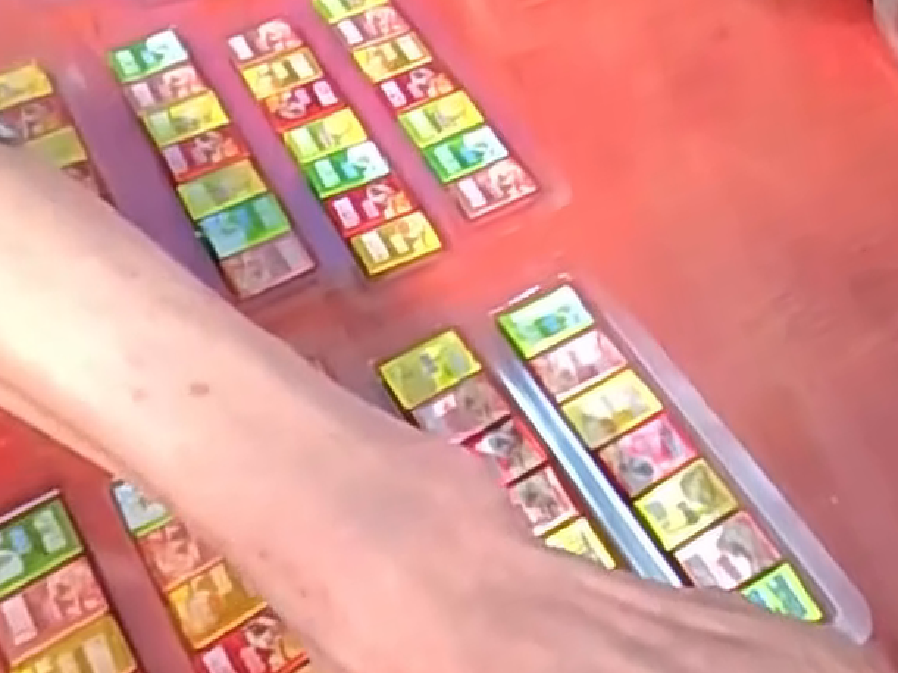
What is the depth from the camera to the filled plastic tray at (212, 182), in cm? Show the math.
Opposite edges: (139, 38), (281, 286)
Actual size parallel to the image plane ≈ 9.4 cm
Size in the image = sqrt((281 - 139)^2 + (286 - 38)^2) = 286 px
Focal length ≈ 1090 px
Depth = focal length * actual size / size in the image = 1090 * 9.4 / 286 = 35.8 cm
